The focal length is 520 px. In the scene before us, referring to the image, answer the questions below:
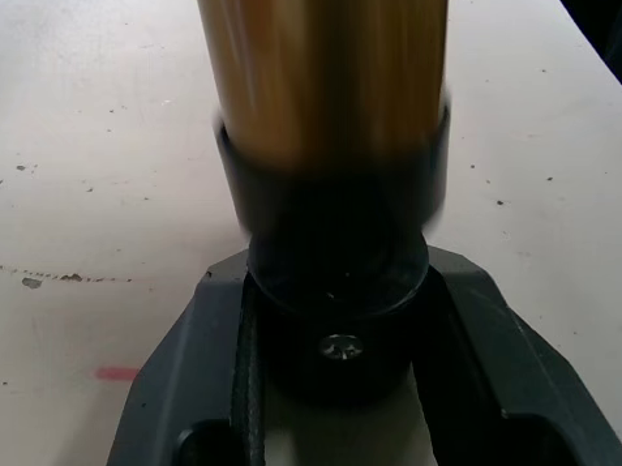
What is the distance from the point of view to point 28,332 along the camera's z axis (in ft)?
0.323

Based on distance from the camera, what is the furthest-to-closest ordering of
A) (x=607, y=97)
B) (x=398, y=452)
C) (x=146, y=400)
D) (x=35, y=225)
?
(x=607, y=97), (x=35, y=225), (x=398, y=452), (x=146, y=400)

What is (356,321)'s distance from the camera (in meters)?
0.072

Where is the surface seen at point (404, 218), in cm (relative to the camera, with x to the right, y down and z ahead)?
(1.3, -0.2, 7.0)

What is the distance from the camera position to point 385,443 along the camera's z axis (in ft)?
0.289

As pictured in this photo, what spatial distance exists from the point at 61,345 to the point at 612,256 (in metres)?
0.118

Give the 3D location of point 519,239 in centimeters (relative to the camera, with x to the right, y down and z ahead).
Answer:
(4.8, 0.1, 12.0)

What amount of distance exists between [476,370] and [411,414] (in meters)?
0.029

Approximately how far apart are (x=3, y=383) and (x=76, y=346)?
0.045ft

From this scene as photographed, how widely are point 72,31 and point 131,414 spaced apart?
0.548ft

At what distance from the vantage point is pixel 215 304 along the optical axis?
2.84 inches

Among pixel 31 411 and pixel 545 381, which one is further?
pixel 31 411

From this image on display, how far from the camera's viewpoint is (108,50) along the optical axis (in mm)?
172

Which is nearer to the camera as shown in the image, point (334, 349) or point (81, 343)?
point (334, 349)

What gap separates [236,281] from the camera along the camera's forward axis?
0.254 ft

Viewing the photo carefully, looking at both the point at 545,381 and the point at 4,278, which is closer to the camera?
the point at 545,381

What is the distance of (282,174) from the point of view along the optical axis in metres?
0.063

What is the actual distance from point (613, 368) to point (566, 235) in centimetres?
3.4

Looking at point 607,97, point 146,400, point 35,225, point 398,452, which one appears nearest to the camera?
point 146,400

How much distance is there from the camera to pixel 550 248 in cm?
11.8

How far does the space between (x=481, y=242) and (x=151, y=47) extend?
0.128 metres

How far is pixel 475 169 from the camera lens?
0.137 metres

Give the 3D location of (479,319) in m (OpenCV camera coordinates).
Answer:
(0.022, 0.011, 0.069)
